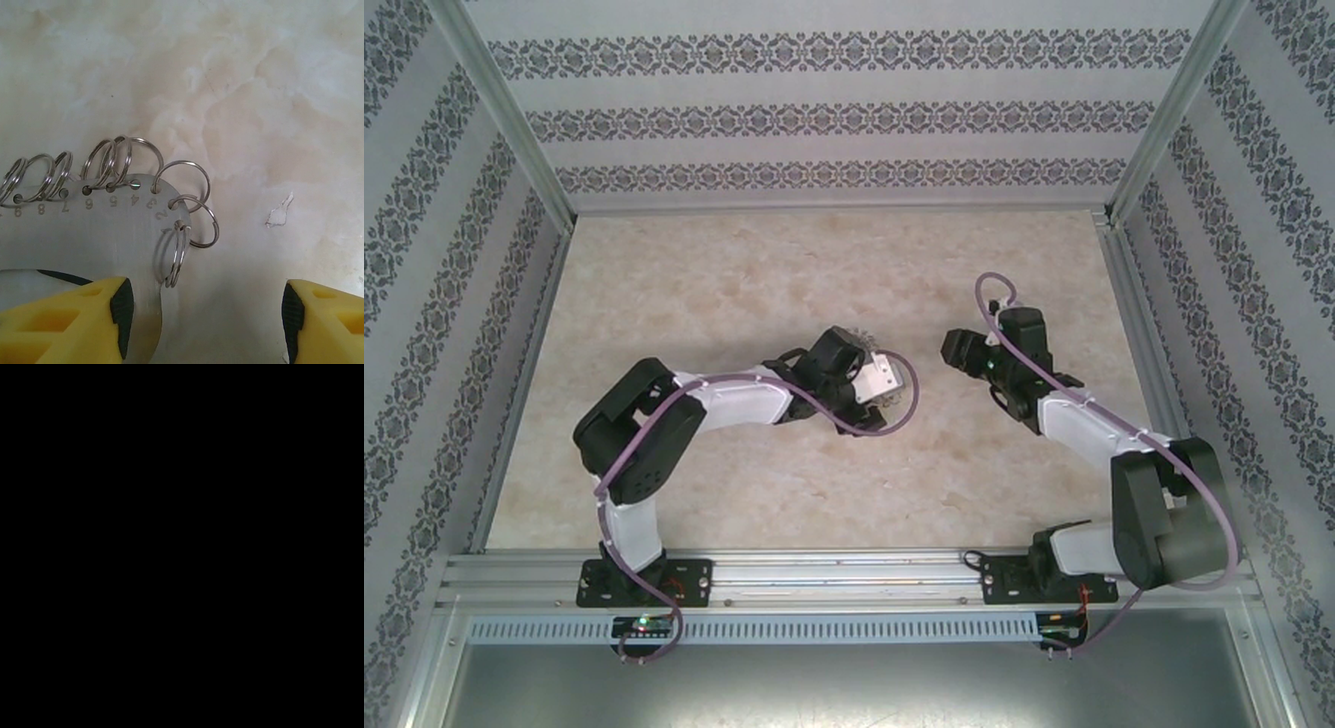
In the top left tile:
Does the TCP fall short of the small white fleck at (278, 213) after 80 millimetres along its heading? -> no
I'm aiming for the small white fleck at (278, 213): left or right from here? -> right
